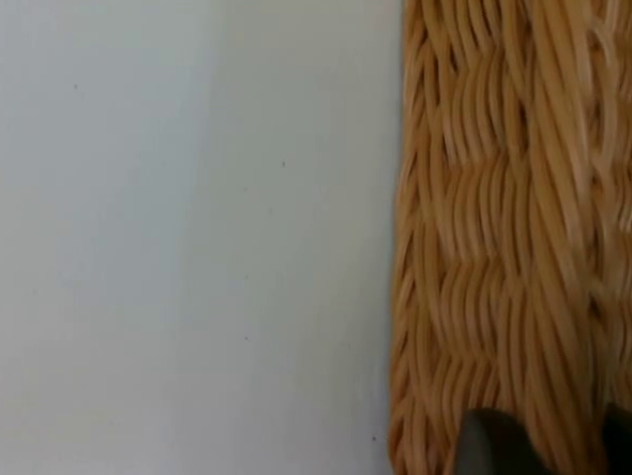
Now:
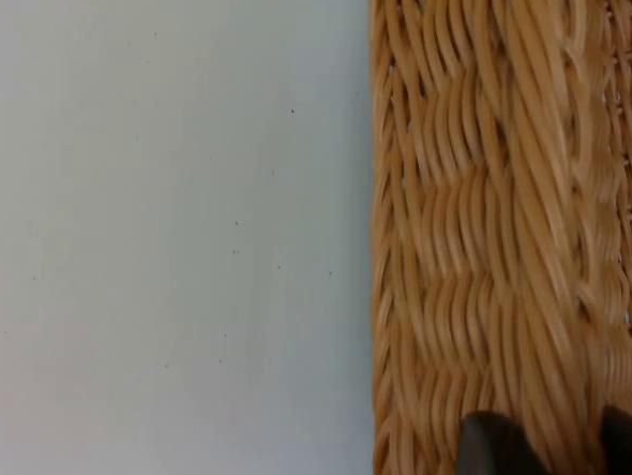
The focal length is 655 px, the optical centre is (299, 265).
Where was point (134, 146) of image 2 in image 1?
[240, 348]
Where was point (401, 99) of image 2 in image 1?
moved
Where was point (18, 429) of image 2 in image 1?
out of view
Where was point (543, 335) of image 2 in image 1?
moved
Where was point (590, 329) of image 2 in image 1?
moved
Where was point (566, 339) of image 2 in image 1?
moved
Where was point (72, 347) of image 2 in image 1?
out of view
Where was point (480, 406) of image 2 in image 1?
moved
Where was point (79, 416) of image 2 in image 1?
out of view
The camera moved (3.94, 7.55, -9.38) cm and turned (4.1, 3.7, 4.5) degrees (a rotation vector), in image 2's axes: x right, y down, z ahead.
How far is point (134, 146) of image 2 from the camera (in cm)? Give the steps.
In image 1: (240, 348)
Lens distortion: small
Corrected for the turn = (240, 348) rotated by (-4.1, -3.7, -4.5) degrees = (205, 403)
Parallax in y = 403 - 146 = 257 px
Pixels from centre = 403 - 265 = 138 px
Depth = (focal length * move down - pixels from centre * move ahead) / parallax = (655 * 7.55 - 138 * (-9.38)) / 257 = (4945.25 - (-1294.44)) / 257 = 6239.69 / 257 = 24.3 cm
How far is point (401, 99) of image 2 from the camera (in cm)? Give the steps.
In image 1: it moved, so can't triangulate
Depth by eye ≈ 16.4 cm
